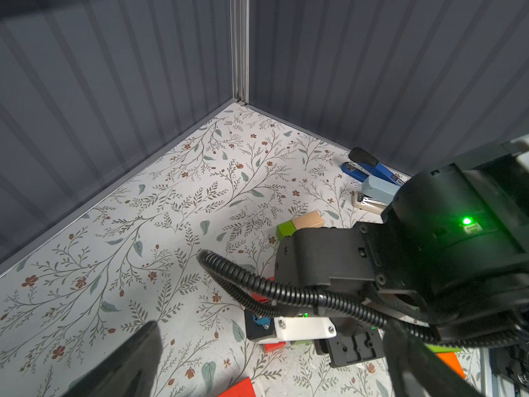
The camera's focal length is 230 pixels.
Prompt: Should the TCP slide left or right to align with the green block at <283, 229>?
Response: Right.

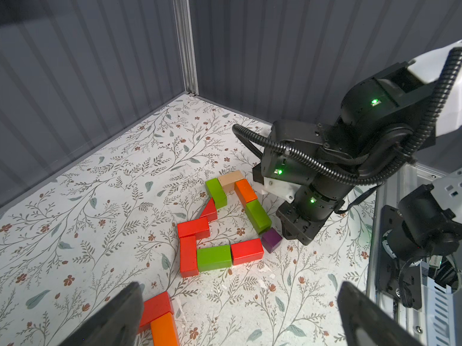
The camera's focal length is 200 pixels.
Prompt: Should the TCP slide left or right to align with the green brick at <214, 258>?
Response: Left.

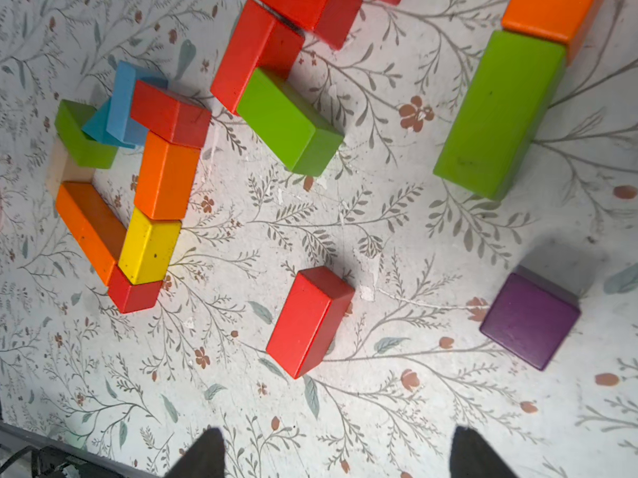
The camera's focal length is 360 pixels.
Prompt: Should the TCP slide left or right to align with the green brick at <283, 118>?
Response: Left.

